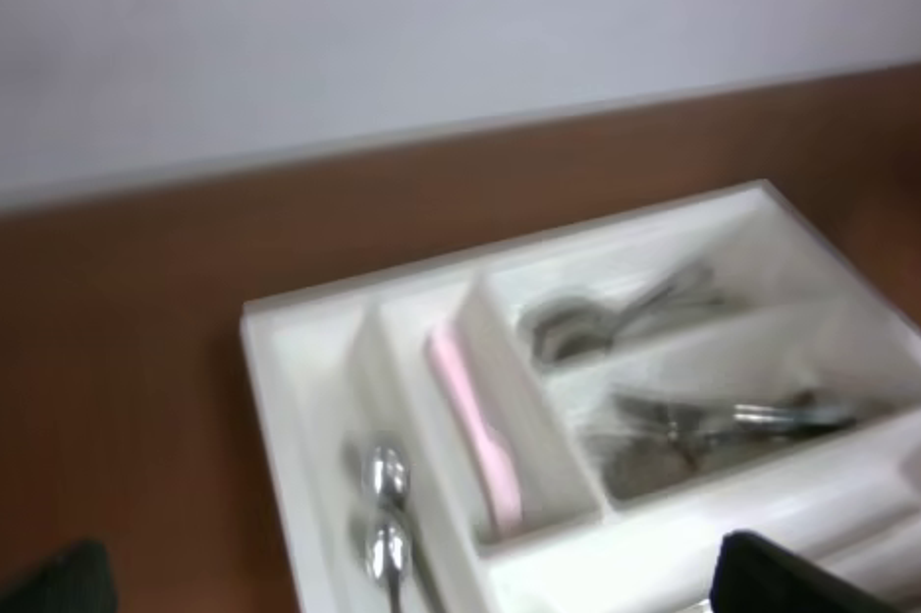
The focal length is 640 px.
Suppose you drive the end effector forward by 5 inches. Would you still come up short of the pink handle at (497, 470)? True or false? True.
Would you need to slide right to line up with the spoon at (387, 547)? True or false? False.
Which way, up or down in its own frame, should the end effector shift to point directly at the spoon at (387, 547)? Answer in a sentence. In the tool frame, the vertical direction toward the spoon at (387, 547) is down.
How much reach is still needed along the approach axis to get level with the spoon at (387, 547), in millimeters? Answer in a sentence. Moving straight along its axis, the tool tip reaches the level of the spoon at (387, 547) after 207 millimeters.
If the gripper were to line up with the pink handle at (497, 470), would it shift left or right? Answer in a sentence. To grasp the pink handle at (497, 470), the jaws have to slide right.
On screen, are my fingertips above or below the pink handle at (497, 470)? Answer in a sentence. In the picture, the fingertips are below the pink handle at (497, 470).
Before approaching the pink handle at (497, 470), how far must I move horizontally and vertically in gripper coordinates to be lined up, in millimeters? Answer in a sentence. The in-plane displacement from the gripper axis to the pink handle at (497, 470) amounts to 52 millimeters to the right and 185 millimeters down.
